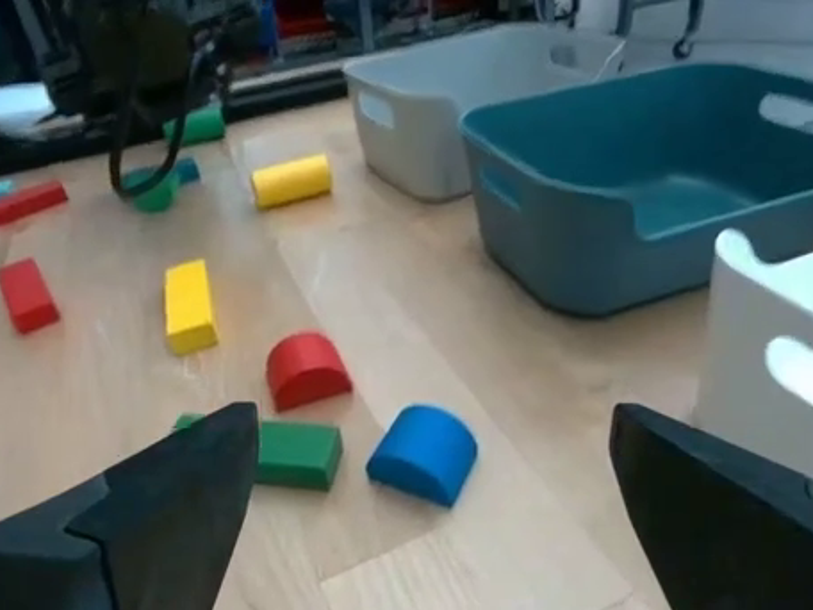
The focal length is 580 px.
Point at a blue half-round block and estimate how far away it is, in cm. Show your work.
Pixel: (421, 462)
Edges: (385, 434), (467, 473)
Apparent span = √((467 - 385)² + (473 - 434)²) = 91 px
Actual span ≈ 3.5 cm
Distance = focal length × actual span / apparent span = 580 × 3.5 / 91 = 22.3 cm
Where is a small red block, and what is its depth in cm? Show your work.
Pixel: (307, 375)
Edges: (268, 378), (339, 358)
Apparent span = √((339 - 268)² + (378 - 358)²) = 74 px
Actual span ≈ 3.5 cm
Distance = focal length × actual span / apparent span = 580 × 3.5 / 74 = 27.4 cm
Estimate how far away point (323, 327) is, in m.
0.323
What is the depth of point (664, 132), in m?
0.398
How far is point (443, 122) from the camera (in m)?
0.394
